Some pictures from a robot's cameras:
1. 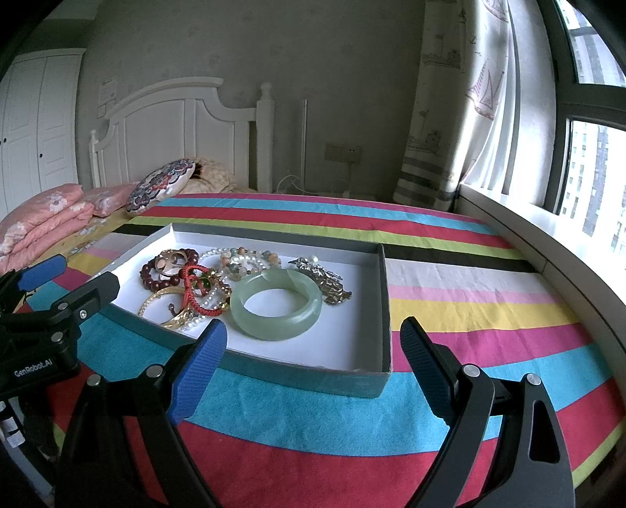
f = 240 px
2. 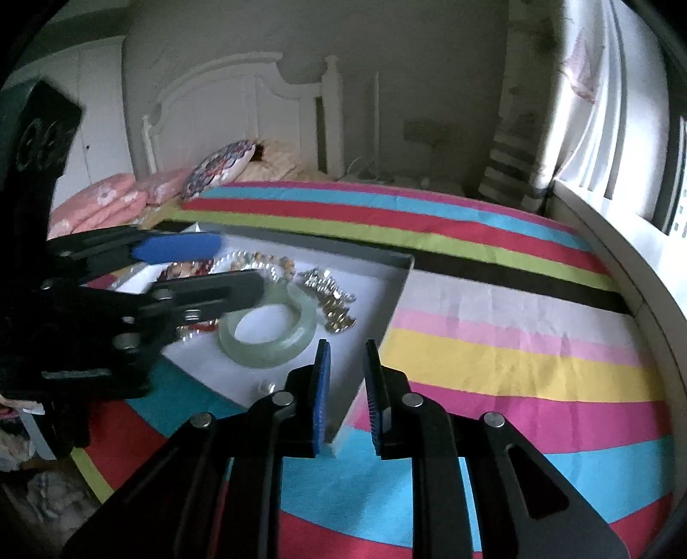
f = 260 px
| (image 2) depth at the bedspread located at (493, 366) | 17.0cm |
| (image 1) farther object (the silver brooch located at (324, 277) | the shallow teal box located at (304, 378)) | the silver brooch |
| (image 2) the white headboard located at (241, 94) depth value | 99.8cm |
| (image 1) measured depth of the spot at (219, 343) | 9.9cm |
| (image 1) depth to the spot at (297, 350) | 17.0cm |
